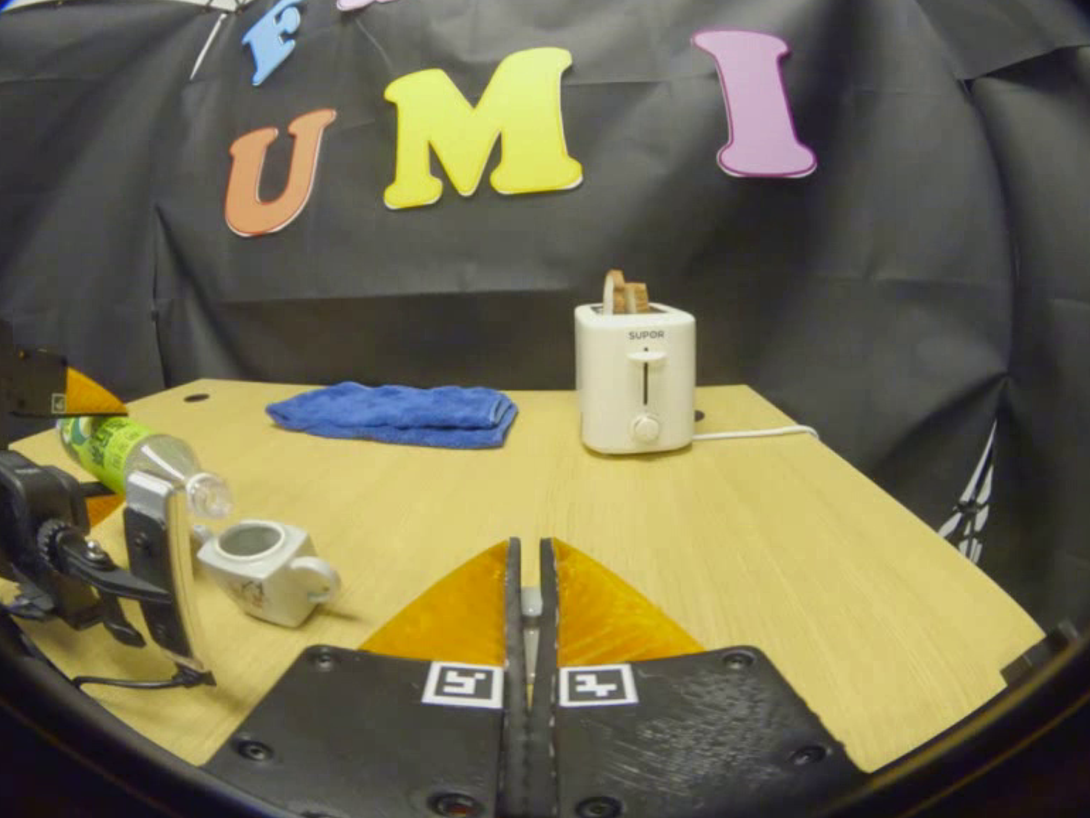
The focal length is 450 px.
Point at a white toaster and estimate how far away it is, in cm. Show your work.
Pixel: (633, 375)
Endpoints: (576, 378), (694, 378)
Size in the image = 694 - 576 = 118 px
Real size ≈ 12.7 cm
Distance from the camera = focal length · real size / size in the image = 450 · 12.7 / 118 = 48.4 cm
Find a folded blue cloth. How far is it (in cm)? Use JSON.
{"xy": [394, 415], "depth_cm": 57.7}
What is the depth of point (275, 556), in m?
0.19
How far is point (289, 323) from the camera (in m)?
0.81
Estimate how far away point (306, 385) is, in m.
0.83
